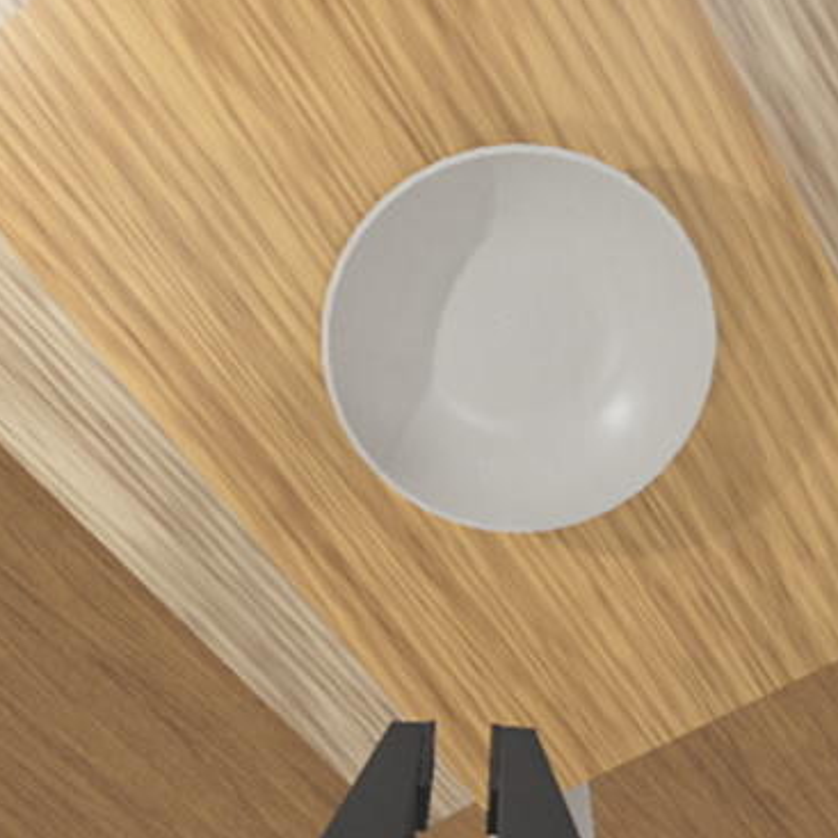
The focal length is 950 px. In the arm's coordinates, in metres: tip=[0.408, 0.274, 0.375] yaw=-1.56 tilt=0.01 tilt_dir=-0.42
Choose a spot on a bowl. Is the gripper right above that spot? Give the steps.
Bowl: at (519, 339)
Going straight down, the gripper lands at: (494, 312)
Error right in the picture ~ 0.012 m
Error up in the picture ~ -0.011 m
Picture right, in the arm's axes = (cos(yaw), sin(yaw)) = (cos(-1.56), sin(-1.56)) = (0.011, -1.000)
Picture up, in the arm's axes = (-sin(yaw), cos(yaw)) = (1.000, 0.011)
Move = error right * picture right + error up * picture up = 0.012 * (0.011, -1.000) + (-0.011) * (1.000, 0.011) = (-0.011, -0.012) m
Target = tip + move = (0.408, 0.274) + (-0.011, -0.012) = (0.397, 0.262) m
Distance to move = sqrt((-0.011)**2 + (-0.012)**2) = 0.016 m
Lined up (within 0.02 m)? 0.016 < 0.02, so yes
